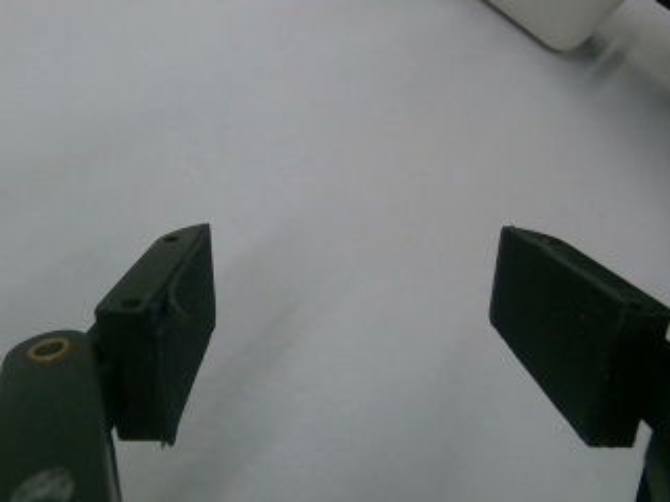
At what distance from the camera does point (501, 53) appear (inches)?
around 12.4 inches
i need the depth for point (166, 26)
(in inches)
around 8.6 inches
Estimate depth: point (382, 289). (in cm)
around 18.9 centimetres
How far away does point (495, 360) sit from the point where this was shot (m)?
around 0.191 metres
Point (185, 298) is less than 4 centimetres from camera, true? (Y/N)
N
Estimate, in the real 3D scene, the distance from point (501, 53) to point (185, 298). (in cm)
around 30.7 centimetres
